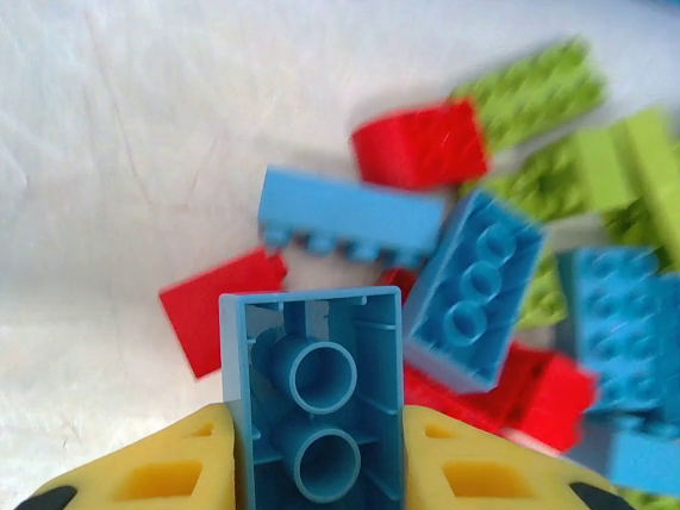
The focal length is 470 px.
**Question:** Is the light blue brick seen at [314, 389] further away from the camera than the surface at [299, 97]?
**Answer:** Nope.

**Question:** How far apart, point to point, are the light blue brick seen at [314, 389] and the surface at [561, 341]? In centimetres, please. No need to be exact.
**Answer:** 15 cm.

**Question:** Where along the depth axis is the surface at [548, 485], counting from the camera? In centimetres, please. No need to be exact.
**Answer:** 6 cm.

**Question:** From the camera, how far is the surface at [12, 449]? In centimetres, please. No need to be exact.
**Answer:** 16 cm.

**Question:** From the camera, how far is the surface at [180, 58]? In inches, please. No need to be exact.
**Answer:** 7 in.

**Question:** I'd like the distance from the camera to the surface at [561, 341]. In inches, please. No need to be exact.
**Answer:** 8 in.

